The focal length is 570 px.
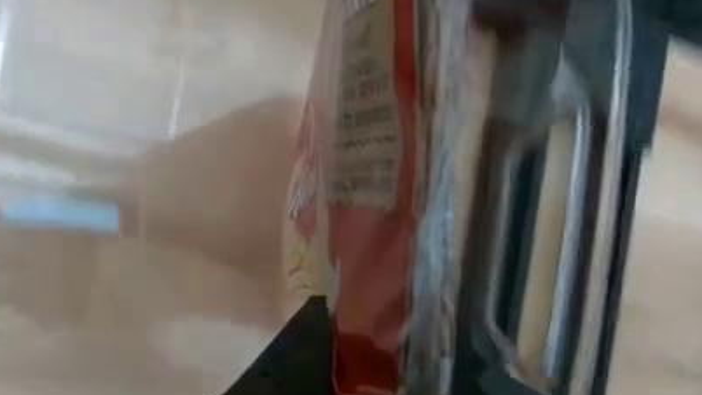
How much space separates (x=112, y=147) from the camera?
0.632 ft

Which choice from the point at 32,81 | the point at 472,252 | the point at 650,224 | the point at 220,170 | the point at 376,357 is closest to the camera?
the point at 376,357

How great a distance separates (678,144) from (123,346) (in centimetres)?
29.9

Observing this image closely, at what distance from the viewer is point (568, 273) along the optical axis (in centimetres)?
25.8

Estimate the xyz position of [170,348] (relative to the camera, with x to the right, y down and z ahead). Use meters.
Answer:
(-0.067, 0.056, 0.200)

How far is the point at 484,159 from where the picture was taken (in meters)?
0.25

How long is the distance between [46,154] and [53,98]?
0.064 feet

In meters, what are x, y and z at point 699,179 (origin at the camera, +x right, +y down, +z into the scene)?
(0.189, -0.009, 0.331)

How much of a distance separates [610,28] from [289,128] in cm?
14.8

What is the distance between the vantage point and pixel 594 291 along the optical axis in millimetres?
261

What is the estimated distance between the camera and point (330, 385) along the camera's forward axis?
7.1cm

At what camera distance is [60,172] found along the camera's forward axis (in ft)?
0.61

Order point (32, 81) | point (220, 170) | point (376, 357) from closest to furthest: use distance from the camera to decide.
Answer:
point (376, 357) < point (32, 81) < point (220, 170)

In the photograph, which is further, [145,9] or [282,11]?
[282,11]

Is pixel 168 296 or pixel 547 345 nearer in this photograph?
pixel 168 296

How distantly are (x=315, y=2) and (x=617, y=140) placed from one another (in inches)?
5.79

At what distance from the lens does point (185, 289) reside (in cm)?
20.3

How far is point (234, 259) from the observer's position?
0.693 feet

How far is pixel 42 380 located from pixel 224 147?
10.4 centimetres

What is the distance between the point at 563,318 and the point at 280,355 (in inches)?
8.19

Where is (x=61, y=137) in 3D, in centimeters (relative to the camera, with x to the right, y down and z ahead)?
(-10.0, -2.1, 18.6)

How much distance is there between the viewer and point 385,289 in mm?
72

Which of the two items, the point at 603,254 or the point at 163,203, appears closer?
the point at 163,203
